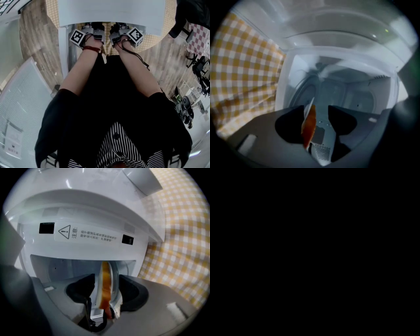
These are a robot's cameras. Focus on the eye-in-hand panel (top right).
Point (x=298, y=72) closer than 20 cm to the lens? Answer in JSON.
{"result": true}
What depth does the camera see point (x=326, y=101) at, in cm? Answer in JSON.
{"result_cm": 30}
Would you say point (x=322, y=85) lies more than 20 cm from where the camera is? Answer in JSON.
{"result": true}
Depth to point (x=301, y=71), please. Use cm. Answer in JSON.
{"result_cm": 12}
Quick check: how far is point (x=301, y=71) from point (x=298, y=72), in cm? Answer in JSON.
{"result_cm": 1}
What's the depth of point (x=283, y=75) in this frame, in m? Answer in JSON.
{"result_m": 0.09}
